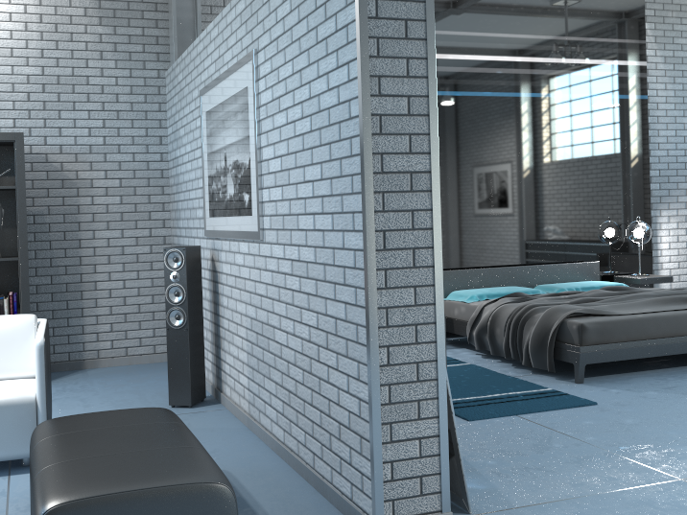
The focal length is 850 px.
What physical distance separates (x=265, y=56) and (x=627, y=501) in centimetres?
268

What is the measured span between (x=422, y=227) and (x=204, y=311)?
3186 millimetres

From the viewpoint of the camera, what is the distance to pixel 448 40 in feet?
26.4

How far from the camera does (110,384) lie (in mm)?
6455

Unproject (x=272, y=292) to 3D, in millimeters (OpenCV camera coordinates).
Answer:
(-370, 178, 4403)

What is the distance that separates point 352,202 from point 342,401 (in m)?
0.83

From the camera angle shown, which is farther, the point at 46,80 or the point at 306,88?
the point at 46,80

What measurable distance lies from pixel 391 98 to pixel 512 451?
208cm

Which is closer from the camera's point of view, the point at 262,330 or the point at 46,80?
the point at 262,330

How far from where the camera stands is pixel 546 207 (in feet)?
27.9

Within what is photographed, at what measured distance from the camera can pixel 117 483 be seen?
114 inches

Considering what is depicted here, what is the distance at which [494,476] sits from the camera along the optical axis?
13.0 feet

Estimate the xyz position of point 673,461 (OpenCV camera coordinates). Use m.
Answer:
(1.56, 0.97, 4.08)

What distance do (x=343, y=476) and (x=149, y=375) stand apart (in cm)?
360

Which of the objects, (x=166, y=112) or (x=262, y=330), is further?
(x=166, y=112)

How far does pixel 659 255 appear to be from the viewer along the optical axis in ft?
30.2

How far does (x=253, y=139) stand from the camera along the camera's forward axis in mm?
4544

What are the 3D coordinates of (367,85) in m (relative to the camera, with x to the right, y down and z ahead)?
(0.09, -0.63, 3.12)

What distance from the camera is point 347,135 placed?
3278 millimetres

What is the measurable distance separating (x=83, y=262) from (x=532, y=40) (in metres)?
4.78

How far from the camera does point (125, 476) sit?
2.96m

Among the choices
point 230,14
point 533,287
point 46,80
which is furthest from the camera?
point 533,287

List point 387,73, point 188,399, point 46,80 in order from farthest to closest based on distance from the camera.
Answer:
point 46,80 > point 188,399 > point 387,73
